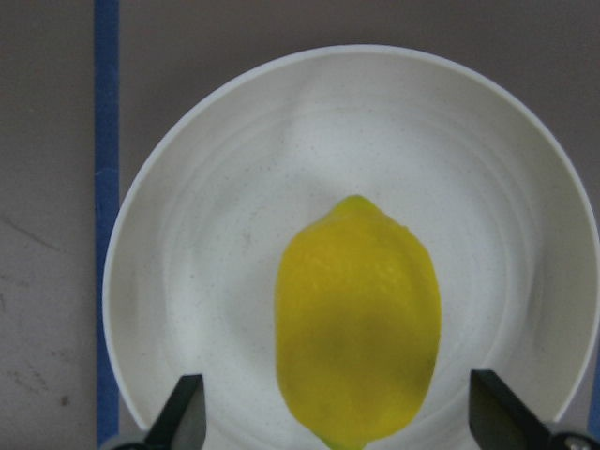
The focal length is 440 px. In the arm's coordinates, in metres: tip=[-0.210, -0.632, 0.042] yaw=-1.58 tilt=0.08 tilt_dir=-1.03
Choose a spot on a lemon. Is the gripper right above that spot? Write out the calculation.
Lemon: at (359, 314)
Spot straight below the gripper: (334, 381)
Error right in the picture ≈ 0.005 m
Error up in the picture ≈ 0.032 m
Picture right, in the arm's axes = (cos(yaw), sin(yaw)) = (cos(-1.58), sin(-1.58)) = (-0.009, -1.000)
Picture up, in the arm's axes = (-sin(yaw), cos(yaw)) = (1.000, -0.009)
Move = error right * picture right + error up * picture up = 0.005 * (-0.009, -1.000) + 0.032 * (1.000, -0.009) = (0.032, -0.005) m
New position = tip + move = (-0.210, -0.632) + (0.032, -0.005) = (-0.178, -0.637) m
Distance to move = sqrt(0.032^2 + (-0.005)^2) = 0.032 m
Lined up (within 0.02 m)? 0.032 >= 0.02, so no
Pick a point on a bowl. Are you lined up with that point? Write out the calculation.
Bowl: at (403, 128)
Spot straight below the gripper: (334, 381)
Error right in the picture ≈ 0.034 m
Error up in the picture ≈ 0.096 m
Picture right, in the arm's axes = (cos(yaw), sin(yaw)) = (cos(-1.58), sin(-1.58)) = (-0.009, -1.000)
Picture up, in the arm's axes = (-sin(yaw), cos(yaw)) = (1.000, -0.009)
Move = error right * picture right + error up * picture up = 0.034 * (-0.009, -1.000) + 0.096 * (1.000, -0.009) = (0.096, -0.035) m
New position = tip + move = (-0.210, -0.632) + (0.096, -0.035) = (-0.114, -0.667) m
Distance to move = sqrt(0.096^2 + (-0.035)^2) = 0.102 m
Lined up (within 0.02 m)? 0.102 >= 0.02, so no
